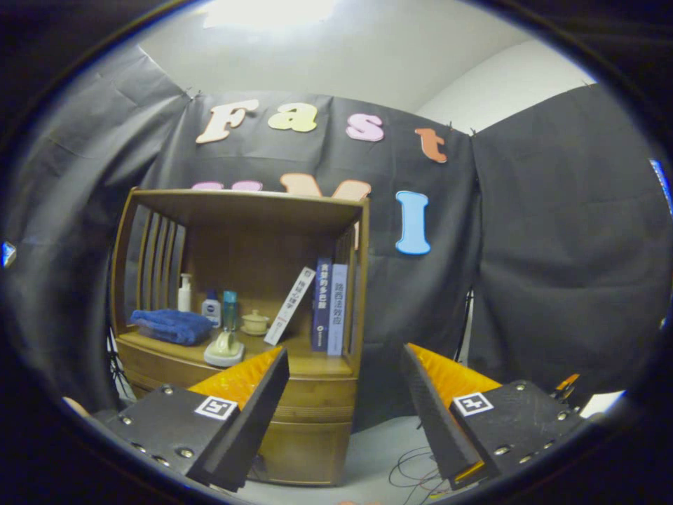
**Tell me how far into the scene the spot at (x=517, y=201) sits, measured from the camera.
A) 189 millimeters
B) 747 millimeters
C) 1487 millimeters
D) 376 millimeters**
B

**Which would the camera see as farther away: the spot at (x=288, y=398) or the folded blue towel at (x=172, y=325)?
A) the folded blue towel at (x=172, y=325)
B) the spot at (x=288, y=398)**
A

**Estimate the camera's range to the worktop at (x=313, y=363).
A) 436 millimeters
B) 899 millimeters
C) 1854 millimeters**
A

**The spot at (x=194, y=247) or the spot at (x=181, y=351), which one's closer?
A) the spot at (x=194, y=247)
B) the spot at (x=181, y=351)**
B

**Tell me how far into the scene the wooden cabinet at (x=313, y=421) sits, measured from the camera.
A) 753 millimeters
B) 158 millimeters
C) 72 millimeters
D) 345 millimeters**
D

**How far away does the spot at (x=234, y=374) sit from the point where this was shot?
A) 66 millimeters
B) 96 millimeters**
B

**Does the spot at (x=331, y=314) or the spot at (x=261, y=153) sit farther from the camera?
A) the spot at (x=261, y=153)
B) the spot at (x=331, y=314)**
A

